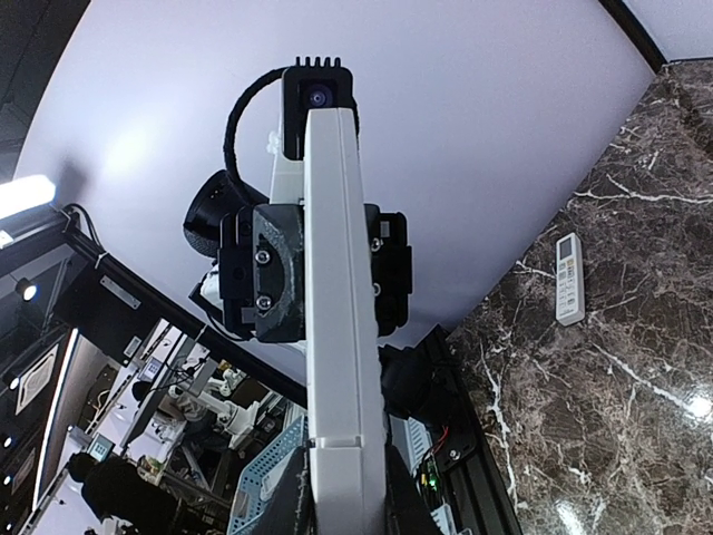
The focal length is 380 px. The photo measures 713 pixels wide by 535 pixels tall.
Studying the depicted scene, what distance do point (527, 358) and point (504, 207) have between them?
0.906 feet

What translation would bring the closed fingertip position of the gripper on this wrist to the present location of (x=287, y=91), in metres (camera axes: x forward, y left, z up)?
(0.078, 0.029, 0.138)

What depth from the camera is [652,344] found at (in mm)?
302

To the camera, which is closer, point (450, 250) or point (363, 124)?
point (363, 124)

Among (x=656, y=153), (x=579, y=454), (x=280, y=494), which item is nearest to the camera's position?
(x=280, y=494)

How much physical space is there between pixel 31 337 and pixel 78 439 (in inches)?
75.10

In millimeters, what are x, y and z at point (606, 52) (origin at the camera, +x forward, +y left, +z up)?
(521, -490, 404)

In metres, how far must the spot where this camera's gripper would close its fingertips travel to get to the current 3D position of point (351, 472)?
0.03

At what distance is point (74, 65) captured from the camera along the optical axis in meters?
0.53

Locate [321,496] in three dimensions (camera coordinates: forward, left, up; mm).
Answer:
(64, 5, -44)

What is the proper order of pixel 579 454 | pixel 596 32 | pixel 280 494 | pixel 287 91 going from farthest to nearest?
pixel 596 32, pixel 579 454, pixel 287 91, pixel 280 494

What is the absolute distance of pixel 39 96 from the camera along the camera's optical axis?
54.2 cm

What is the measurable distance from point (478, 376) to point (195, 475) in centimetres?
345.7

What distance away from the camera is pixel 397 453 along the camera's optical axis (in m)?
0.08

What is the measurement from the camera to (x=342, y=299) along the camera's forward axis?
0.08m

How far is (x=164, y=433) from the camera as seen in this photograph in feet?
10.38

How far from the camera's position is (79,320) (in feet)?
2.35

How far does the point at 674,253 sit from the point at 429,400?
0.37 m

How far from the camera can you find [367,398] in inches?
2.83

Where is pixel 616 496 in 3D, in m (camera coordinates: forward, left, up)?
(0.241, -0.245, -0.206)

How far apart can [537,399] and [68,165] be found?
877mm

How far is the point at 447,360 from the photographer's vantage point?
610mm

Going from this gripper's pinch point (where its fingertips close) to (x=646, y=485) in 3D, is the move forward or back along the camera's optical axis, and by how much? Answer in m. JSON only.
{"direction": "forward", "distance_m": 0.128}

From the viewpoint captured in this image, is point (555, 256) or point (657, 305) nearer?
point (657, 305)

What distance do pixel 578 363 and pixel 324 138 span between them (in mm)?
422

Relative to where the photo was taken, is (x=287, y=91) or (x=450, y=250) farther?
(x=450, y=250)

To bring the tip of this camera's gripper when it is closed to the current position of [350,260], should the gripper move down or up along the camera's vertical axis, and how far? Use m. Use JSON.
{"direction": "up", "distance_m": 0.054}
